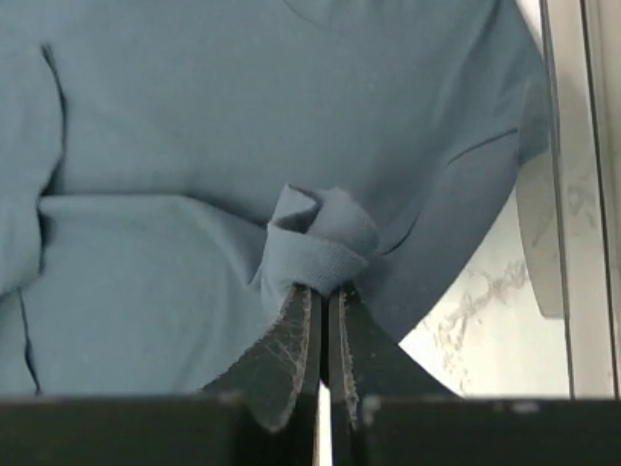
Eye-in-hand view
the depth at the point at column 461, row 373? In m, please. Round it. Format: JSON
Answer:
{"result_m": 0.32}
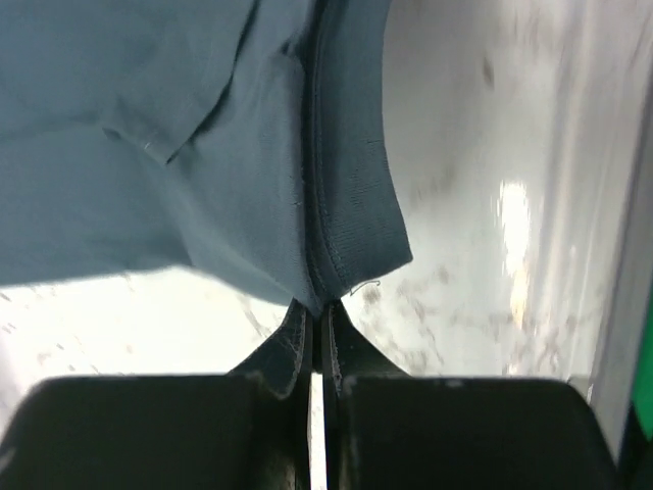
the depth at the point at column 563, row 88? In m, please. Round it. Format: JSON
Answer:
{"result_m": 0.21}
